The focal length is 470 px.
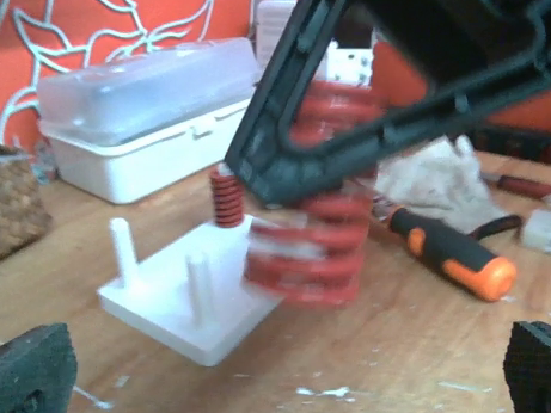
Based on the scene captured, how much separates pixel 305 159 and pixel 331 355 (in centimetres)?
25.7

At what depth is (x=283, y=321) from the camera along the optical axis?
1.159 ft

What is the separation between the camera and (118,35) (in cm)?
66.1

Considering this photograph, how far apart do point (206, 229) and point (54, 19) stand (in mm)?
369

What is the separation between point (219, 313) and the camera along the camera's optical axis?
34.3 centimetres

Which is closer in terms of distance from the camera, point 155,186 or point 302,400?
point 302,400

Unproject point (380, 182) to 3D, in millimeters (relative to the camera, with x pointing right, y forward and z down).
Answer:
(121, 532, -28)

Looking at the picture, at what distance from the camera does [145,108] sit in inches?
20.13

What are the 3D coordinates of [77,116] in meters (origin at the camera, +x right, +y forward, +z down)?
(-0.214, 0.501, -0.097)

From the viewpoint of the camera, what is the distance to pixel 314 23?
0.089 m

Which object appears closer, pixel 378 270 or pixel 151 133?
pixel 378 270

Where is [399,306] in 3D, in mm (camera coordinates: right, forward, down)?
(96, 362, 77)

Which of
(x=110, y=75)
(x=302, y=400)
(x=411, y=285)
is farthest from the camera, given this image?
(x=110, y=75)

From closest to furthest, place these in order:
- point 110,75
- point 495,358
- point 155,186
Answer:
point 495,358 → point 110,75 → point 155,186

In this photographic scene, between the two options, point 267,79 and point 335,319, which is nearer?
point 267,79

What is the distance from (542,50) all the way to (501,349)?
0.948 feet

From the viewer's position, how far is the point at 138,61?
56.3 centimetres

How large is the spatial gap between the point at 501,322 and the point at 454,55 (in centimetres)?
27.2

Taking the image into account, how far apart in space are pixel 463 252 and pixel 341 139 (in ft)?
1.033

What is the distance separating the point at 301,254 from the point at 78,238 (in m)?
0.425

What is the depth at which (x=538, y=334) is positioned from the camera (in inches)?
3.30

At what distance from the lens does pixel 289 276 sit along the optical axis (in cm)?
9.8

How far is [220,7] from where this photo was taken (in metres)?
0.782
